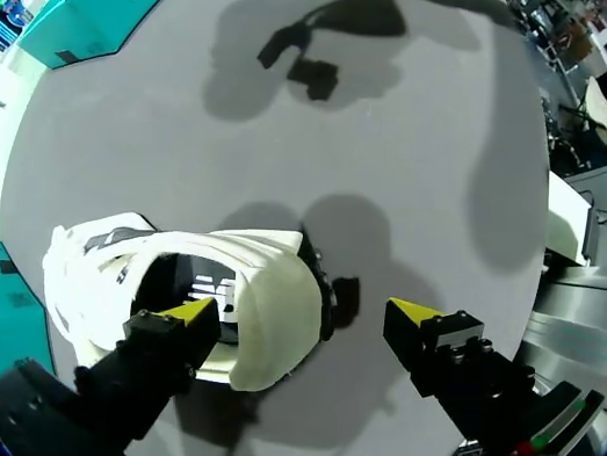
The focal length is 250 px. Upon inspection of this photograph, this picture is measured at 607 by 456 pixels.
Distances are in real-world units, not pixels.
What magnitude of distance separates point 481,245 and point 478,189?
5.4 centimetres

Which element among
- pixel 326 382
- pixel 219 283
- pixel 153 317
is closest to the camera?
pixel 153 317

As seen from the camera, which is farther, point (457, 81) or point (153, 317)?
point (457, 81)

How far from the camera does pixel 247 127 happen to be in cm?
19.8

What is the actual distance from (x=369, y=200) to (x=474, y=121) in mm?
151

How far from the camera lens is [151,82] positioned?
0.204 metres

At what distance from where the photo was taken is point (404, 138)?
7.65 inches

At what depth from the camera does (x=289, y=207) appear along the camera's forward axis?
0.638 ft

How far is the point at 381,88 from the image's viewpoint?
19.7 cm

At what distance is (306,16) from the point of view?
0.665ft

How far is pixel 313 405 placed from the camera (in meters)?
0.186

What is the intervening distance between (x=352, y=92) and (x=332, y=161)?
2.87 inches

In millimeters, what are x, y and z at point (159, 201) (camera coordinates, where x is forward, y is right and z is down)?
(197, -132, -23)

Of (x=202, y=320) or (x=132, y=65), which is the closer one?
(x=202, y=320)

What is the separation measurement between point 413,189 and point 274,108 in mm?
141

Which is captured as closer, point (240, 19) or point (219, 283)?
point (219, 283)

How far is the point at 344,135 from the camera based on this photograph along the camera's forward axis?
0.196 meters

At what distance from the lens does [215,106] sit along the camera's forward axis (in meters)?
0.200

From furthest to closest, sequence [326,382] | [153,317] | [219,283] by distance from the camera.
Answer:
[326,382] > [219,283] > [153,317]

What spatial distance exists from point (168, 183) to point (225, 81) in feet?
0.369

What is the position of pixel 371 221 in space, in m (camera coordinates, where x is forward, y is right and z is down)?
(0.192, 0.055, -0.005)

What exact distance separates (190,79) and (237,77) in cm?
5.4

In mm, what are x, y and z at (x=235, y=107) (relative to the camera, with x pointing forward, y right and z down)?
(200, -64, -109)
